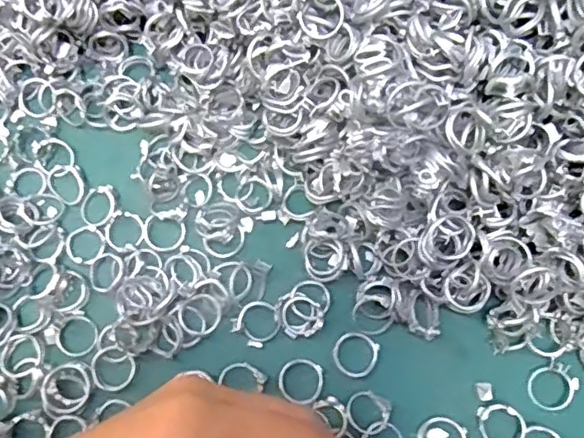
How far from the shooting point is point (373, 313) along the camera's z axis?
0.301m

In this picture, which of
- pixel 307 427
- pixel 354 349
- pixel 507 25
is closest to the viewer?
pixel 307 427

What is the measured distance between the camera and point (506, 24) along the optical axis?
0.269 metres

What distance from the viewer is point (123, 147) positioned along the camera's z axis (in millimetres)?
332

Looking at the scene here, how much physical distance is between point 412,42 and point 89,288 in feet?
0.659

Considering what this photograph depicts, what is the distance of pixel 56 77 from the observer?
332mm

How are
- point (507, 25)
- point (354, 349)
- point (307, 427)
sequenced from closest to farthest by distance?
point (307, 427), point (507, 25), point (354, 349)

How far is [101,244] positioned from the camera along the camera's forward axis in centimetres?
31.3

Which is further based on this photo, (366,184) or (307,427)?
(366,184)

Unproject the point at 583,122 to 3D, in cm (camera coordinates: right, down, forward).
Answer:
(13.1, -4.4, 27.0)

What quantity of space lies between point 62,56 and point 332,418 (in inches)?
9.59

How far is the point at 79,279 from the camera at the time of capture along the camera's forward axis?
308 millimetres

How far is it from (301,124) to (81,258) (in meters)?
0.133

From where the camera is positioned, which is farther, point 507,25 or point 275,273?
point 275,273

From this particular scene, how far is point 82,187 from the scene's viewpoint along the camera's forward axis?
0.324m

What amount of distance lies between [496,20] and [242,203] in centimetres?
15.1

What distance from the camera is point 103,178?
0.326m

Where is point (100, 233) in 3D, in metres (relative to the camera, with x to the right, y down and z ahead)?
(-0.100, 0.008, 0.314)

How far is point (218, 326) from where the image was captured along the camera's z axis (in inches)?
11.99

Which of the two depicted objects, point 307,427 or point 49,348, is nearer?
point 307,427

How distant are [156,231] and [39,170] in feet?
0.240

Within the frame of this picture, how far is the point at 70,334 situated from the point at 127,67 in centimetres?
15.1

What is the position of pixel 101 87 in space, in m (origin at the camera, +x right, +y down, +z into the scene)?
(-0.105, -0.073, 0.330)
